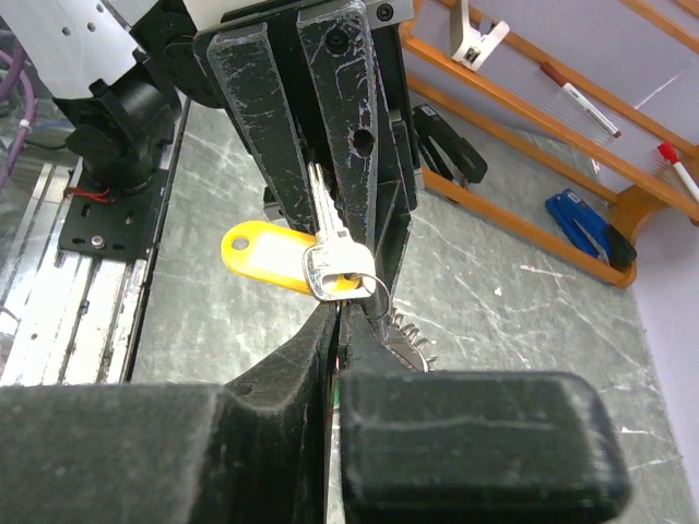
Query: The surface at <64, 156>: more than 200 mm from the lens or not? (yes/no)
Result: Yes
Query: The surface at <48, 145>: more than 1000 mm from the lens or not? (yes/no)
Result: No
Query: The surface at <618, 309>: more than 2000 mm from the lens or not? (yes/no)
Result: No
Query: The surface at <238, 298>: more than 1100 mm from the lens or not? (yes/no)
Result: No
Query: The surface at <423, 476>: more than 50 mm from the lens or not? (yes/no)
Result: No
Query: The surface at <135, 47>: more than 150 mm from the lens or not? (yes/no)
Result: Yes
